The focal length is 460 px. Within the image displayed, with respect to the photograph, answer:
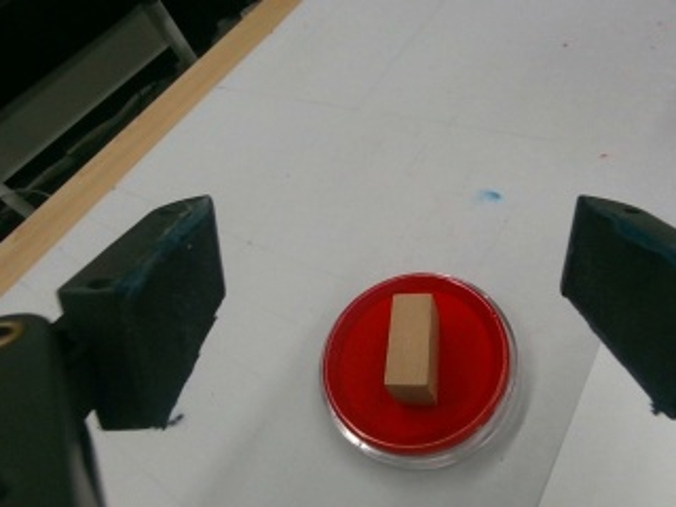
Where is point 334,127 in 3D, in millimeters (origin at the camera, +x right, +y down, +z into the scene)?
(-2, -84, 308)

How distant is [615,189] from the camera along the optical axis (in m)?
0.209

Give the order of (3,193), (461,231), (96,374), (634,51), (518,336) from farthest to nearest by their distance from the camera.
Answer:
(3,193) → (634,51) → (461,231) → (518,336) → (96,374)

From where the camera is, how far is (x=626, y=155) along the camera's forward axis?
21.7cm

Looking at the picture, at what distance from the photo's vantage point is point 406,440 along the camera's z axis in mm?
163

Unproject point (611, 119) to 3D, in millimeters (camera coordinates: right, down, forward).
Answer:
(146, -72, 234)

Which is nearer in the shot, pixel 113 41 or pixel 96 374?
pixel 96 374

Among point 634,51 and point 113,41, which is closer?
point 634,51

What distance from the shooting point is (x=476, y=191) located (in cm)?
23.7

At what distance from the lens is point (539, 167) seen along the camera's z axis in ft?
0.759

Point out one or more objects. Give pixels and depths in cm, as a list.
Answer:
- wooden stamp block (415, 347): 15.8 cm

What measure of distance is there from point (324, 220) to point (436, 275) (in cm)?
8.6

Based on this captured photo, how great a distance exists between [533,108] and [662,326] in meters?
0.216

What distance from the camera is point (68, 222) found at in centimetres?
36.7

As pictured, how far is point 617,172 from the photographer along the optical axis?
21.4 cm

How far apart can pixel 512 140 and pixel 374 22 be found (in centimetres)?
19.1

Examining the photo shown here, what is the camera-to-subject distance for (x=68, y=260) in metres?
0.319

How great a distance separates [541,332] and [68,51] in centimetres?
172.3
